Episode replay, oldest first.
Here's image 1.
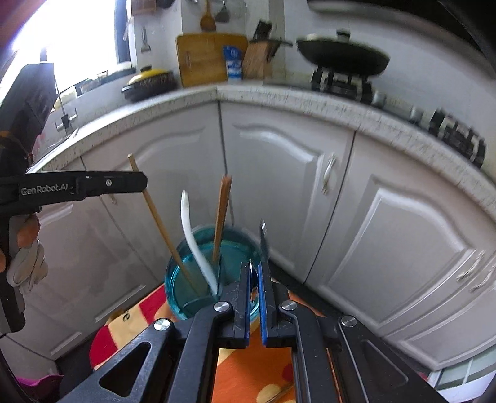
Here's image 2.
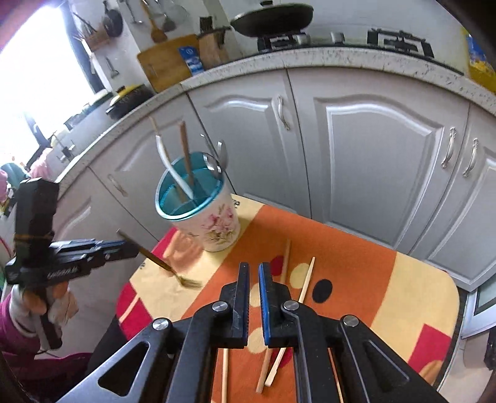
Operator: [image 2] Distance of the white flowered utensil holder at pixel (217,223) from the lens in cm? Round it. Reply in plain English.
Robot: Relative to the camera, the white flowered utensil holder at pixel (217,223) sits at a depth of 29 centimeters.
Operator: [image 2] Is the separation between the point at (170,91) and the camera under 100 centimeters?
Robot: yes
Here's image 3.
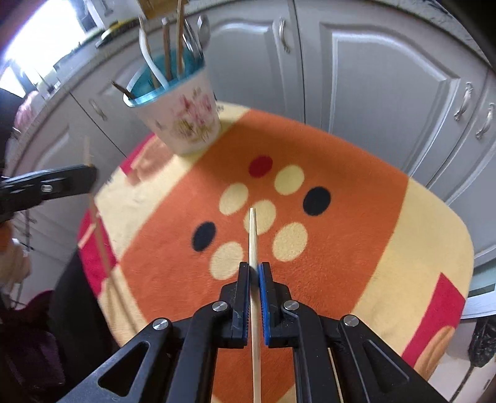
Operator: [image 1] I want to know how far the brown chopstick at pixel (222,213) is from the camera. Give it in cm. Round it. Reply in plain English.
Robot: The image puts the brown chopstick at pixel (222,213) at a depth of 21 centimeters.
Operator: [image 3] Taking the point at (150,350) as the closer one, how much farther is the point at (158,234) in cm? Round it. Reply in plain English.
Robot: The range offset of the point at (158,234) beyond the point at (150,350) is 17 centimeters.
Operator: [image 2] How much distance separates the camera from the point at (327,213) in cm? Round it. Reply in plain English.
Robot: Relative to the camera, the point at (327,213) sits at a depth of 71 centimeters.
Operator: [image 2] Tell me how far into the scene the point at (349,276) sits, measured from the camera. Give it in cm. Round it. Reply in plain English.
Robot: Measured from the camera, the point at (349,276) is 24 centimeters away.
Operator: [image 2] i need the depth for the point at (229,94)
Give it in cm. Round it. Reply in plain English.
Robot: The image puts the point at (229,94) at a depth of 53 centimeters.
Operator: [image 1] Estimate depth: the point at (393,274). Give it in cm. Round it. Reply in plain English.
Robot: The camera sees the point at (393,274) at a depth of 40 centimeters.
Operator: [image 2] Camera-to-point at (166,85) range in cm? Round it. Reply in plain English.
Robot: From the lens, the point at (166,85) is about 74 centimeters away.
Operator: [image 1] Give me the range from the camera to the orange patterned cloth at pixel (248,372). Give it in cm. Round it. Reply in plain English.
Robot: The orange patterned cloth at pixel (248,372) lies at roughly 22 centimeters from the camera.
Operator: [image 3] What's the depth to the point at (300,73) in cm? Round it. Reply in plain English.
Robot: The distance from the camera to the point at (300,73) is 40 centimeters.
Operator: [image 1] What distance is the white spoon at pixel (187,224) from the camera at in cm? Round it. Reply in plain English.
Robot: The distance from the camera to the white spoon at pixel (187,224) is 19 centimeters.
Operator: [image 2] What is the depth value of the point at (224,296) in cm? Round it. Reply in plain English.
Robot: Along the camera's viewing axis, the point at (224,296) is 9 centimeters out.
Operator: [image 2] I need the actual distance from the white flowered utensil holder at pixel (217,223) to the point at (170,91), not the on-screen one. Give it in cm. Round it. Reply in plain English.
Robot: Measured in 3D, the distance from the white flowered utensil holder at pixel (217,223) to the point at (170,91) is 60 centimeters.
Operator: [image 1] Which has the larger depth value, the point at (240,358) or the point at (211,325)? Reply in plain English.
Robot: Between the point at (211,325) and the point at (240,358), the one that lies farther from the camera is the point at (240,358).
